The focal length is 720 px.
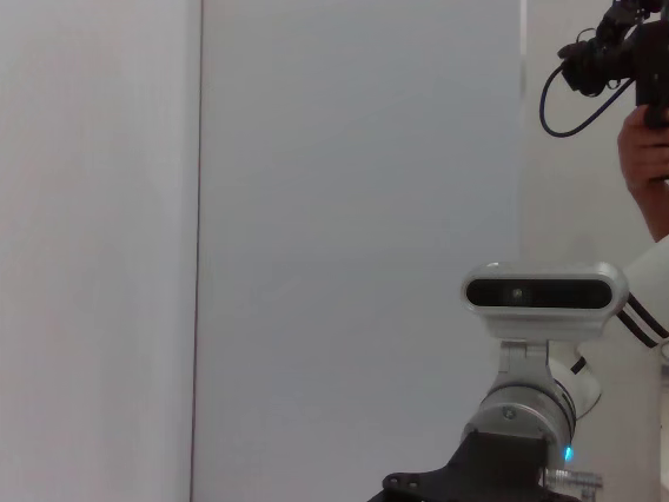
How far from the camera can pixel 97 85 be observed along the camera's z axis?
0.67 metres

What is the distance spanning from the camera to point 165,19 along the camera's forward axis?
2.609 feet

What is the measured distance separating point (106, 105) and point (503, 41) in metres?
0.42

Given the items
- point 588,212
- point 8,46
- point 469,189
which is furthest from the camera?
point 588,212

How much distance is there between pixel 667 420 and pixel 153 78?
4.028 feet

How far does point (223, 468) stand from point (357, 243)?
314 mm

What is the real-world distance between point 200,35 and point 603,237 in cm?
88.9

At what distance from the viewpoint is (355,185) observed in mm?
828

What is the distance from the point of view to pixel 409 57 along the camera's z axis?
2.683 feet

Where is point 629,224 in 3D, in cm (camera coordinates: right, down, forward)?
(56.9, -5.1, 139.1)

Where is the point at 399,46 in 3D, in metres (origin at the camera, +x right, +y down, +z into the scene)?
(0.074, -0.232, 0.822)

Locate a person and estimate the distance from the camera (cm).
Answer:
(666, 144), 67.9 cm

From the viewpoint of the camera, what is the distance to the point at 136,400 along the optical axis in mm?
742

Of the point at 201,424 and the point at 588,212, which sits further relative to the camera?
the point at 588,212

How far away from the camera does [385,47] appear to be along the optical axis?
826 millimetres

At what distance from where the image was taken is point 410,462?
2.616 feet

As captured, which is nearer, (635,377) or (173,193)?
(173,193)

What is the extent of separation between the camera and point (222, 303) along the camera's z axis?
2.841 feet
